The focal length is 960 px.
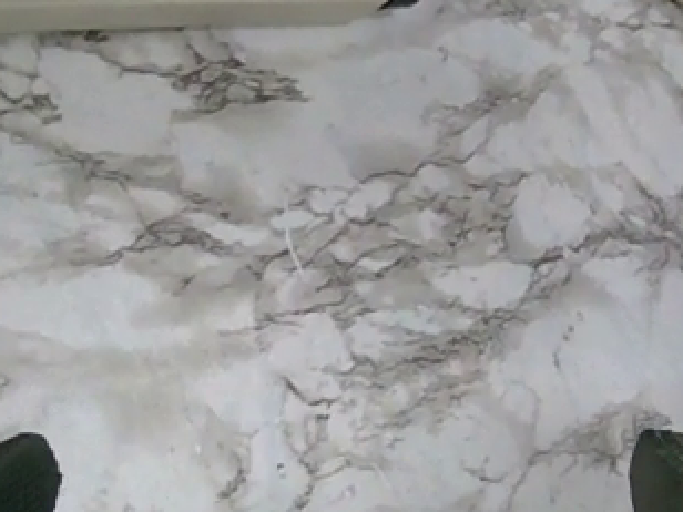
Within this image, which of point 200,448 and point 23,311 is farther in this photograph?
point 200,448

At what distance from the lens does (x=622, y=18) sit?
2.113 ft

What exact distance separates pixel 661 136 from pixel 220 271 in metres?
0.366

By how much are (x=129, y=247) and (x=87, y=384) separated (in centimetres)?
5.7

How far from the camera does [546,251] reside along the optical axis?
54.3 cm

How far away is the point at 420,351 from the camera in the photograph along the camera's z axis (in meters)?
0.467

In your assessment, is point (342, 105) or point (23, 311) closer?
point (23, 311)

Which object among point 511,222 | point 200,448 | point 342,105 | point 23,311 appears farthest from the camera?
point 511,222

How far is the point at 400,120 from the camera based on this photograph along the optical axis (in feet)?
1.616

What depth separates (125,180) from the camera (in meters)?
0.390

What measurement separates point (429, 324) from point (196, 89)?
0.158m

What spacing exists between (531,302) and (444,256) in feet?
0.218

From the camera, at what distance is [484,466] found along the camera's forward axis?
47.6 centimetres

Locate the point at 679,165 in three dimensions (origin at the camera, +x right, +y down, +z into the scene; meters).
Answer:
(0.232, -0.062, 0.652)

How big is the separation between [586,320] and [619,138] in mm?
132

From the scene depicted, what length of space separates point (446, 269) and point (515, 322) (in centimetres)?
5.5

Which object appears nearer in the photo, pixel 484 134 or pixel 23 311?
pixel 23 311

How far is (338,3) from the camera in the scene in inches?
17.65

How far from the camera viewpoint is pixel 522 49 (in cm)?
56.9

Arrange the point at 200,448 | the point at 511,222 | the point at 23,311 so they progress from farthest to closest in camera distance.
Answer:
the point at 511,222, the point at 200,448, the point at 23,311

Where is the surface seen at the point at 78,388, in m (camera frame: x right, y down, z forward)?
(-0.097, 0.050, 0.357)

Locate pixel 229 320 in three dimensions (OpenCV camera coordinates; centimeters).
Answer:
(-4.6, 2.7, 40.4)

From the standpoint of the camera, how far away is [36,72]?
376 mm
